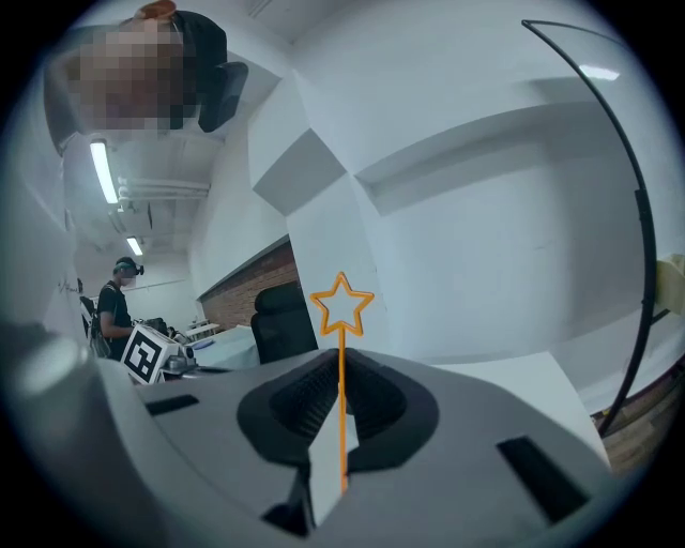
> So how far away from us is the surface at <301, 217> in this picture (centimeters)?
about 70.0 cm
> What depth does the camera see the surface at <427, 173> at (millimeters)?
about 533 mm
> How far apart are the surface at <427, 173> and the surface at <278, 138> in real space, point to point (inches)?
about 23.6 in
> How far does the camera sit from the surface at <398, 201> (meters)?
about 0.619 m
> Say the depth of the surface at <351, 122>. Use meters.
about 0.514 m
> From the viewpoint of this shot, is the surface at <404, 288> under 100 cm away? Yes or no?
yes
